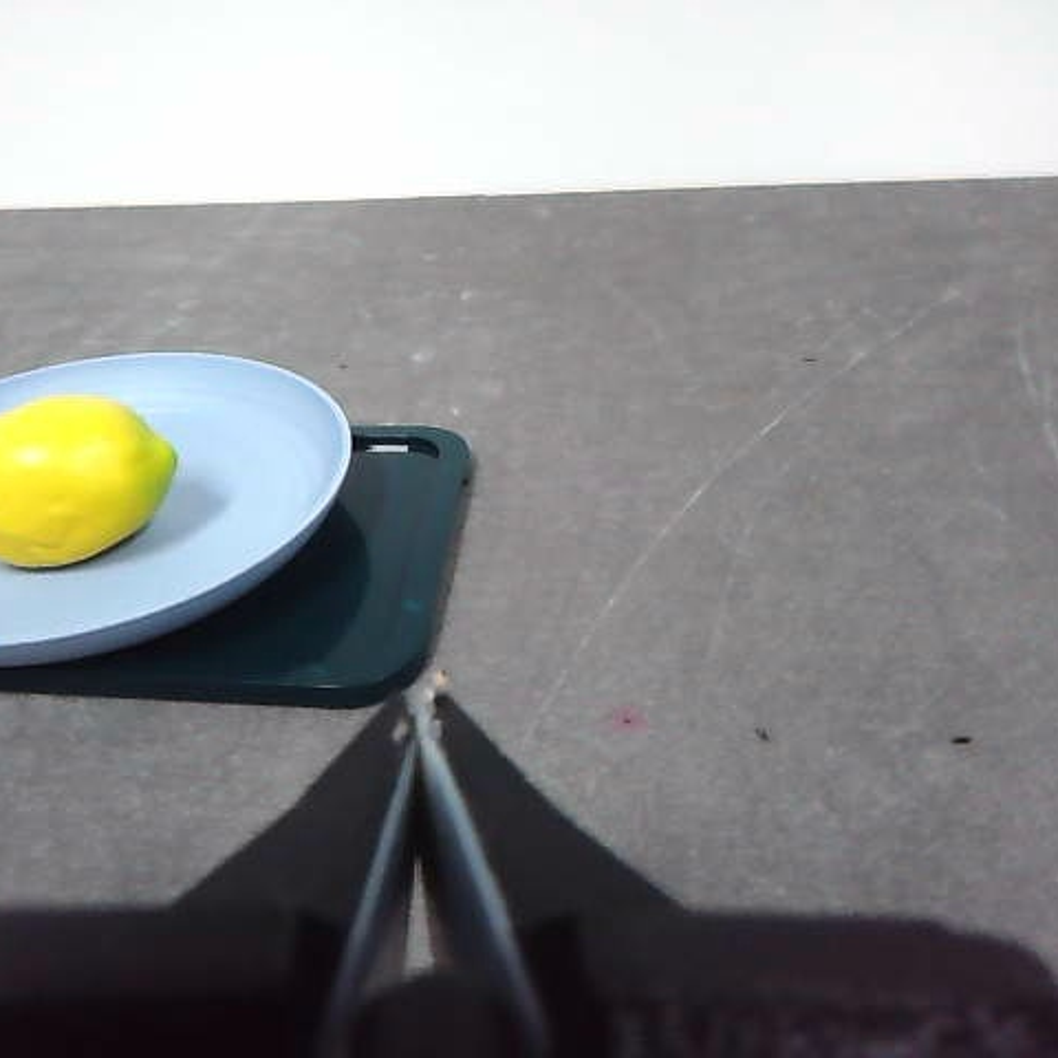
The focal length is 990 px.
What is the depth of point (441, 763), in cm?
10.7
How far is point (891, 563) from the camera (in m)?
0.339
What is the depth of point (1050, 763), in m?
0.264
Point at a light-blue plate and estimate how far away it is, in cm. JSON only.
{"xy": [267, 477], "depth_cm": 38.7}
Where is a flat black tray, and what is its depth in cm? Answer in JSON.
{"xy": [380, 585], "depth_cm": 34.0}
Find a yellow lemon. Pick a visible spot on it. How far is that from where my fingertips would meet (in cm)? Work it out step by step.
Where the fingertips would meet: at (426, 764), depth ≈ 12.3 cm
Yellow lemon: at (60, 481), depth ≈ 32.8 cm
Forward = object depth - fingertip depth = 32.8 - 12.3 = 20.5 cm
Right of the fingertips ≈ -11.9 cm
Down from the fingertips ≈ -4.4 cm
Straight-line distance = sqrt(forward^2 + right^2 + down^2) = sqrt(20.5^2 + (-11.9)^2 + (-4.4)^2) = 24.1 cm
